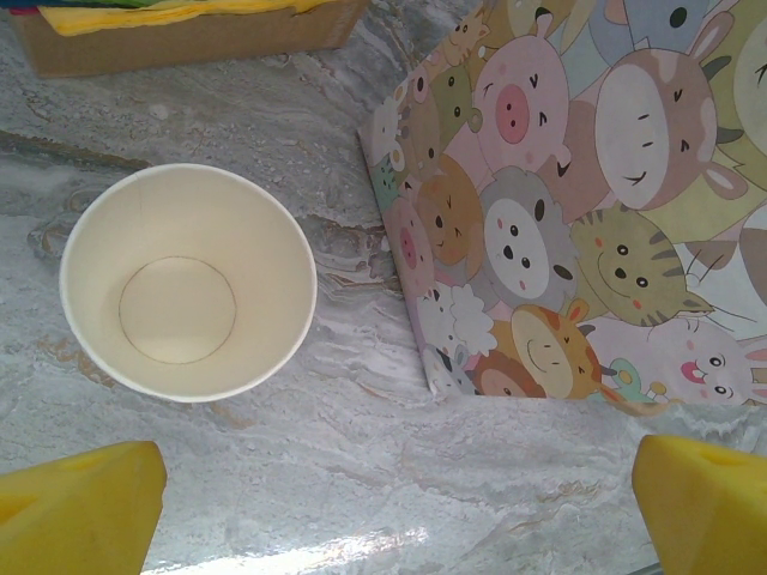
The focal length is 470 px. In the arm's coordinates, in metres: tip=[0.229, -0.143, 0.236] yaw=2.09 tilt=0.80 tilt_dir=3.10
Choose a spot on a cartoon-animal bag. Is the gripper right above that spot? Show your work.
Cartoon-animal bag: pixel (568, 158)
Where the gripper would land: (221, 412)
Offset right in the picture ~ 0.106 m
Offset up in the picture ~ 0.109 m
Picture right, in the arm's axes = (cos(yaw), sin(yaw)) = (cos(2.09), sin(2.09)) = (-0.496, 0.868)
Picture up, in the arm's axes = (-sin(yaw), cos(yaw)) = (-0.868, -0.496)
Move = offset right * picture right + offset up * picture up = 0.106 * (-0.496, 0.868) + 0.109 * (-0.868, -0.496) = (-0.147, 0.038) m
Goal = tip + move = (0.229, -0.143) + (-0.147, 0.038) = (0.082, -0.105) m
Distance to move = sqrt((-0.147)**2 + 0.038**2) = 0.152 m
Lined up (within 0.02 m)? 0.152 >= 0.02, so no
